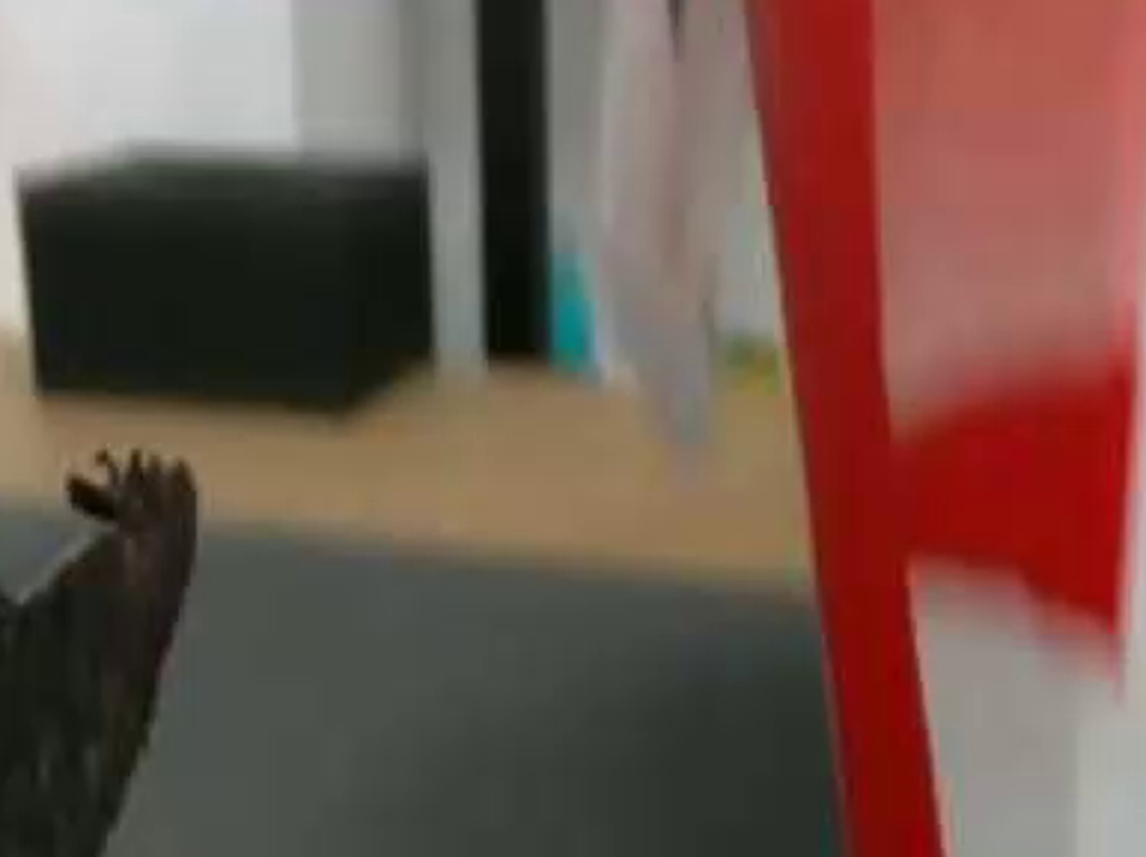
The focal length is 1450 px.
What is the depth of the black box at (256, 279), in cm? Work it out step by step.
Physical span: about 22.8 cm
Edges: (24, 269), (431, 288)
Span in the image = sqrt((431 - 24)^2 + (288 - 269)^2) = 407 px
Distance from the camera = focal length * physical span / span in the image = 1450 * 22.8 / 407 = 81.2 cm
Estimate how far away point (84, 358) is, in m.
0.82
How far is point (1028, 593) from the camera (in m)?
0.20
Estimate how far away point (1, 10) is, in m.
0.93
